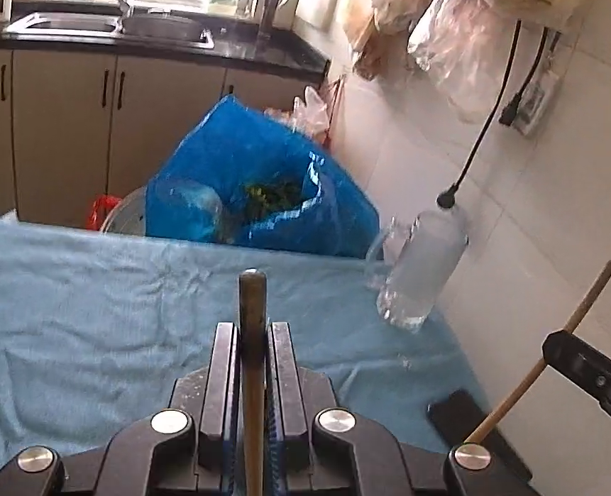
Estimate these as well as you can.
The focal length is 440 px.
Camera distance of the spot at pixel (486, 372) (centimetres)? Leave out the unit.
69.2
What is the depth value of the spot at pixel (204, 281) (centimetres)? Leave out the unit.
56.3
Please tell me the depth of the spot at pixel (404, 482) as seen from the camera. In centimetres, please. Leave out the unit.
6.4
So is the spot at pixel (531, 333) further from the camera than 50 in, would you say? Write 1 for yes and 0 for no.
0
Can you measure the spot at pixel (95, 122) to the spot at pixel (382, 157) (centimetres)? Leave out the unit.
95.2
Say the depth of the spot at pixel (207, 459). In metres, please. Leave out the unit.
0.073
